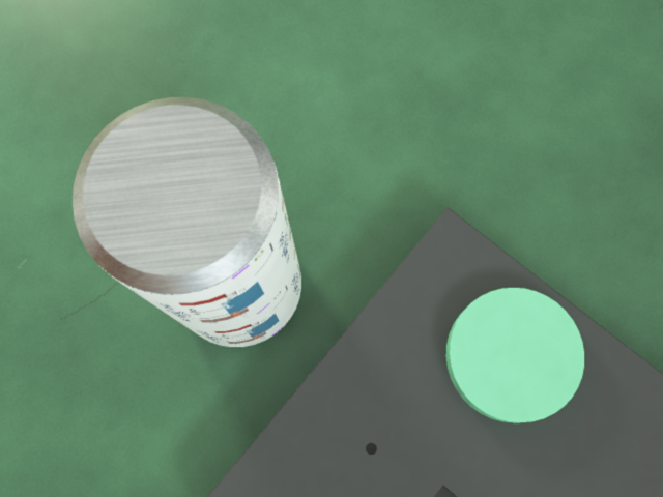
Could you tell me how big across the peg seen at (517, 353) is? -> Around 5 centimetres.
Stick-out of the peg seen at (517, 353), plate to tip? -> Around 1 centimetre.
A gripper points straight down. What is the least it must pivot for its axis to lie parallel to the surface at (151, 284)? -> Around 45°.
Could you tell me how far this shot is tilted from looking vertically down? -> Around 13°.
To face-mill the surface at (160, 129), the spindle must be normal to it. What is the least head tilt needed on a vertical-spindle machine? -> Around 0°.
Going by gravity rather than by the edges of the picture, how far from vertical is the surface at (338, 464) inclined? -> Around 90°.
